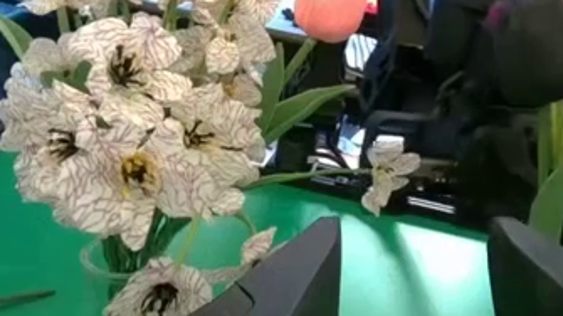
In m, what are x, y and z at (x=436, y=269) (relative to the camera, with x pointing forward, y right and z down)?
(0.651, 0.190, 0.138)

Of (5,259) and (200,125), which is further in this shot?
(5,259)

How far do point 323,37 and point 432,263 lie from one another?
47.9 centimetres

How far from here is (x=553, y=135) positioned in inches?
8.45

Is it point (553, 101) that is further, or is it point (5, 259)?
point (5, 259)

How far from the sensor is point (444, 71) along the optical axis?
359mm

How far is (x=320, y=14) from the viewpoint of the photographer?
9.92 inches

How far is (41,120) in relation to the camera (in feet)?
0.746

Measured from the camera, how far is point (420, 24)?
1.479 ft

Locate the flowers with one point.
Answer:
(155, 294)

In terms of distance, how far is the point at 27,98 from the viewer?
23.1 cm

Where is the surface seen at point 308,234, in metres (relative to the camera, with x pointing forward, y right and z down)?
(0.097, 0.005, 0.013)

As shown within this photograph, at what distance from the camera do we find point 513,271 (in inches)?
3.39

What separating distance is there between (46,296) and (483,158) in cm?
40.1

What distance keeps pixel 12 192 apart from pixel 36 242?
4.37 inches

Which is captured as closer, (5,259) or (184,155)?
(184,155)

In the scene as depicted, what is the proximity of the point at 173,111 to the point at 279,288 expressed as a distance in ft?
0.509

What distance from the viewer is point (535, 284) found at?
0.077m
